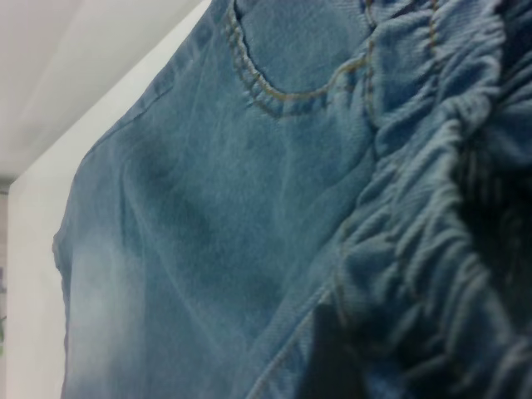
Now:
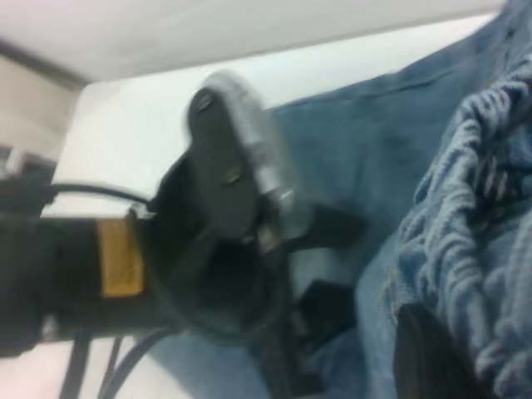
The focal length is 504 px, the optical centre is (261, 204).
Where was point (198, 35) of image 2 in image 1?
[64, 108]
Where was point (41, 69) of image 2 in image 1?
out of view
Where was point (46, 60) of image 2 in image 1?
out of view
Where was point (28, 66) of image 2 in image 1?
out of view
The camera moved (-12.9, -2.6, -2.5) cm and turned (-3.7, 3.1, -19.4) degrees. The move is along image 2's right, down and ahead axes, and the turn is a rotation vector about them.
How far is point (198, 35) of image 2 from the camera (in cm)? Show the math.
Same point in image 1: (64, 108)
Lens distortion: small
Without the rotation = (64, 108) rotated by (3.7, -3.1, 19.4) degrees = (79, 4)
Shift in x = 79 - 198 = -119 px
Pixels from centre = 79 - 261 = -182 px
Depth = (focal length * move right - pixels from centre * move ahead) / shift = (504 * (-12.9) - (-182) * (-2.5)) / (-119) = (-6501.6 - 455) / (-119) = -6956.6 / (-119) = 58.5 cm
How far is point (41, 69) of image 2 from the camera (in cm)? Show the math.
Same point in image 1: out of view, so can't triangulate
Depth ≈ 89.9 cm
